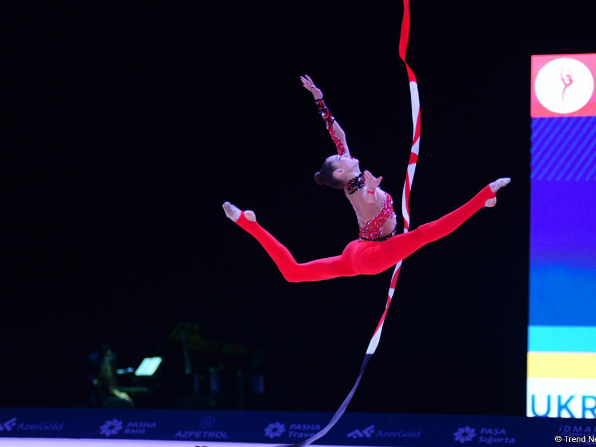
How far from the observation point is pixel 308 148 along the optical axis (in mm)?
13414

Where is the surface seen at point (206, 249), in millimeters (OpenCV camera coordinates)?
(-820, 229, 13678)

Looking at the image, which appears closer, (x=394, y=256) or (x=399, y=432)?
(x=394, y=256)

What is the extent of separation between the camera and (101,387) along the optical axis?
1356 centimetres

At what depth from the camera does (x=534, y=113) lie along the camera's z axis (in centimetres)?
1223

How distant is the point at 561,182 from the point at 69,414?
188 inches

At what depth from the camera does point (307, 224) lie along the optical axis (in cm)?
1330

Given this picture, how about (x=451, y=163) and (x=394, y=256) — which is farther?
(x=451, y=163)

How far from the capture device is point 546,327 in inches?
470

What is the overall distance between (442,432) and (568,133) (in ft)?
8.54

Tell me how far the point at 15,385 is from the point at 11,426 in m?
0.76

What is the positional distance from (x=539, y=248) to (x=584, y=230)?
38 centimetres

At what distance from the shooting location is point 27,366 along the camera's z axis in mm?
14173

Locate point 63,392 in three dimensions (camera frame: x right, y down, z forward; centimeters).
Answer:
(-213, 154, 1396)

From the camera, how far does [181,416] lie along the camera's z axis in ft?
43.3

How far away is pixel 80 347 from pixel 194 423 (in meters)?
1.49

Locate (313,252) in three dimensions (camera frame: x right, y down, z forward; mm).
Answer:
(138, 251, 13249)

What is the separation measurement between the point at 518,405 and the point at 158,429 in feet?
10.3

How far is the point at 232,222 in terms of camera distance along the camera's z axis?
1347 centimetres

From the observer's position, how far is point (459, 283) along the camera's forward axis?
12.6 metres
